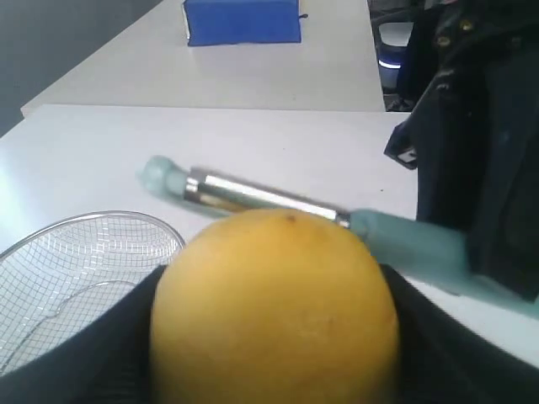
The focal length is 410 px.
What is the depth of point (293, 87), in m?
0.837
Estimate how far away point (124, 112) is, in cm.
79.2
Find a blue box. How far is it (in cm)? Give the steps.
Position in the image: (216, 21)
Edge pixels: (187, 23), (299, 23)
Span in pixels = 299 - 187 = 112 px
Real span ≈ 28.6 cm
Distance from the camera = focal length × real span / span in pixels = 410 × 28.6 / 112 = 104.7 cm
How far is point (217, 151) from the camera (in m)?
0.650
